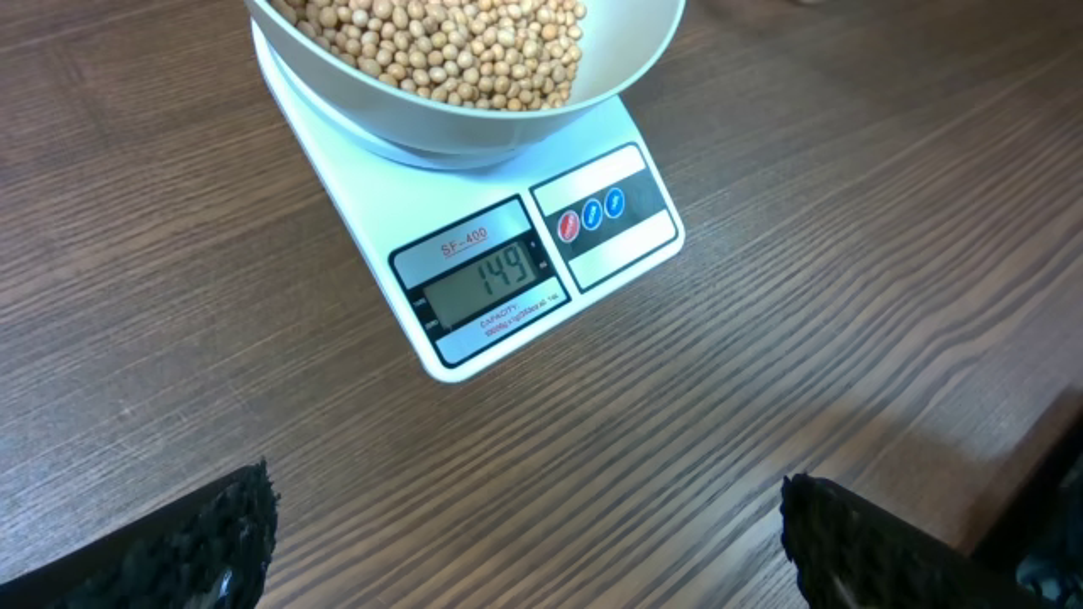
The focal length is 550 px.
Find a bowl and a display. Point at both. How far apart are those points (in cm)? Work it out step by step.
Bowl: at (630, 26), depth ~ 22.4 cm
Display: at (501, 271), depth ~ 24.7 cm
Gap in the image plane ~ 11.3 cm
Depth gap = 24.7 - 22.4 = 2.3 cm
Total distance = sqrt(gap in the image plane**2 + depth gap**2) = sqrt(11.3**2 + 2.3**2) = 11.5 cm
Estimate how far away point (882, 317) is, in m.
0.346
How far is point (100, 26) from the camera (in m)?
0.228
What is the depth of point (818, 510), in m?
0.091
